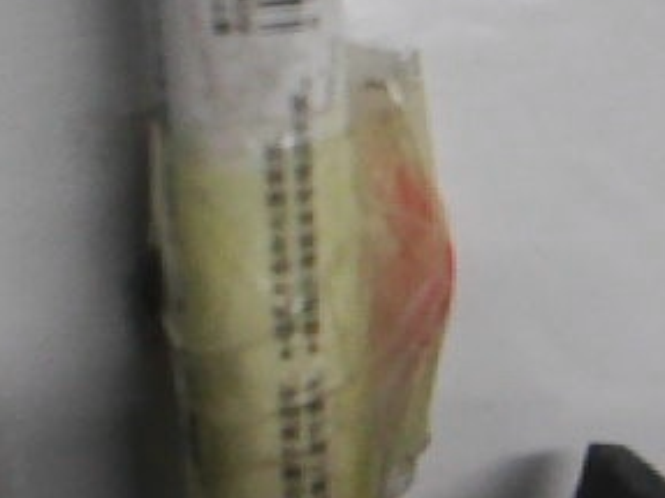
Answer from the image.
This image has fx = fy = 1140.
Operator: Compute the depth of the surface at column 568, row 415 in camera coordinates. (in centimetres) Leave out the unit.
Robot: 12.8
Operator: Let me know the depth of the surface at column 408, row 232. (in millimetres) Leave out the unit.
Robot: 100
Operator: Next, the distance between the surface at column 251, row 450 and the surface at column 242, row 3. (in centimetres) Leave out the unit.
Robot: 3.6
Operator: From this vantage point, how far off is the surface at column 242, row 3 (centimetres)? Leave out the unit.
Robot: 8.1
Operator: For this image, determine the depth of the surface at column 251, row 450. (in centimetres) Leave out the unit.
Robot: 9.2
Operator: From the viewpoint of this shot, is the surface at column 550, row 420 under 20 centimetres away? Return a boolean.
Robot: True
